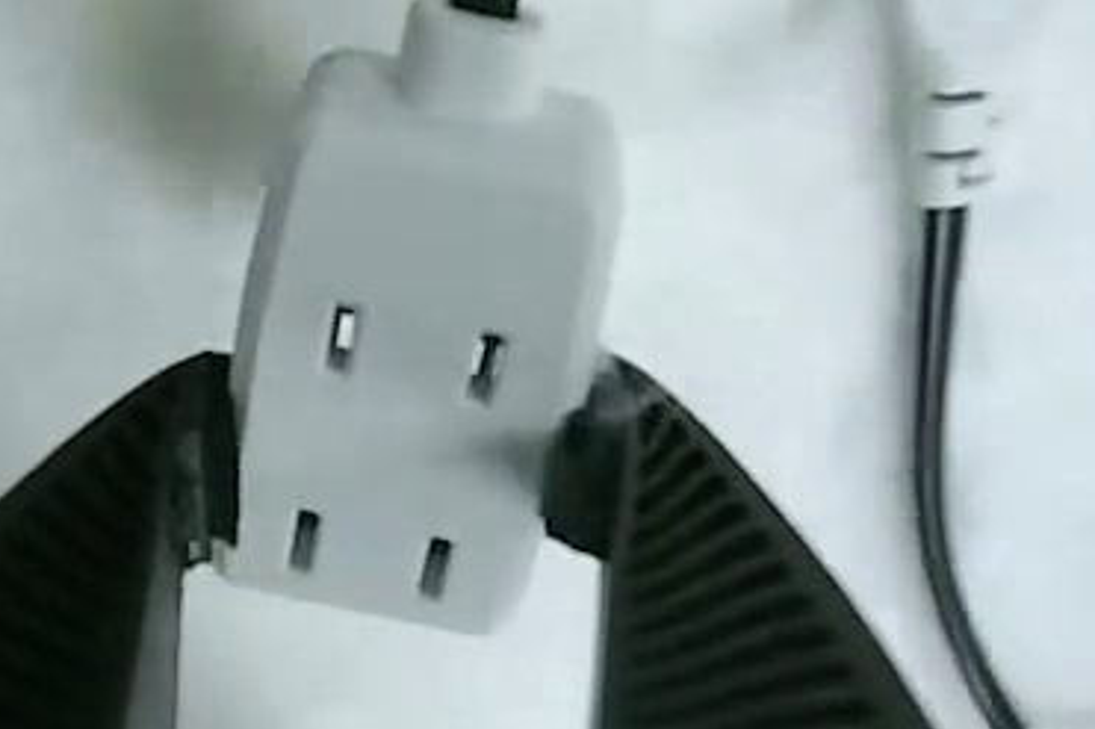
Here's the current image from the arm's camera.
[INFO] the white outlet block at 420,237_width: 3.3 centimeters
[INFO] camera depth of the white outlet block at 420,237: 11.8 centimeters
